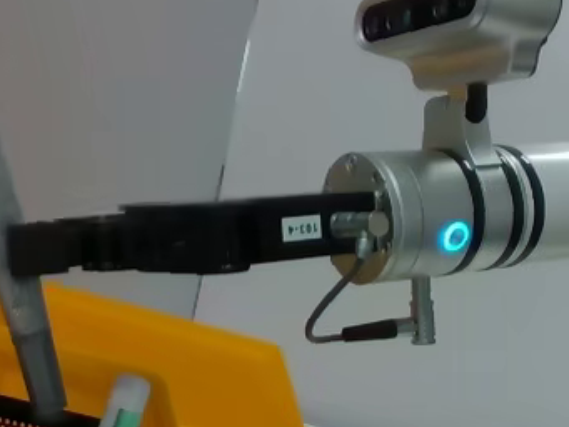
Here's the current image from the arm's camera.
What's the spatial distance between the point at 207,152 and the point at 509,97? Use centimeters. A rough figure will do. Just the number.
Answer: 27
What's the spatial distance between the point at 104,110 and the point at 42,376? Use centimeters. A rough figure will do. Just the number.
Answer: 39
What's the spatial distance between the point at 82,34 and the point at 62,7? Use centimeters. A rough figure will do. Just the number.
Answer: 3
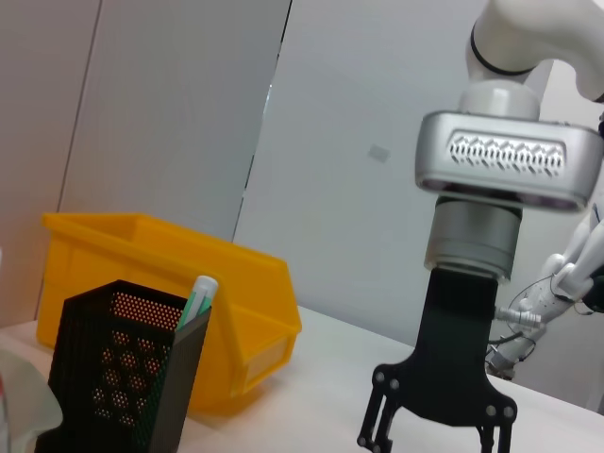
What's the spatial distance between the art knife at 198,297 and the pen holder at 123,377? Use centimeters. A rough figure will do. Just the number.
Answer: 7
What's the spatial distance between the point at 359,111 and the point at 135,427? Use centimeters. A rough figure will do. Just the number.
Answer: 64
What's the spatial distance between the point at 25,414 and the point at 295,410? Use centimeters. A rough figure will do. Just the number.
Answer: 27
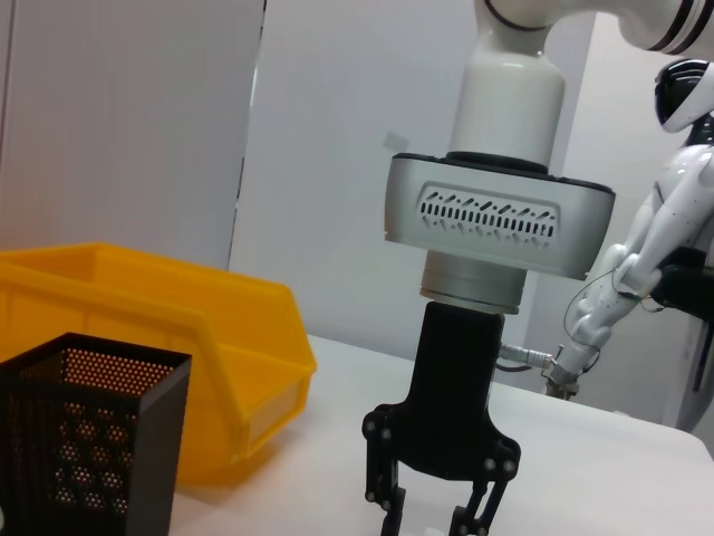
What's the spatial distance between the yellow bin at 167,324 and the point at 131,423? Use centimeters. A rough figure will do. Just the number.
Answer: 13
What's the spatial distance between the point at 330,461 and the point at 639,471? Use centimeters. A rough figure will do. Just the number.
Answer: 29
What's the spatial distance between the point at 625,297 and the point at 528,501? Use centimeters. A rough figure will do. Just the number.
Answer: 144
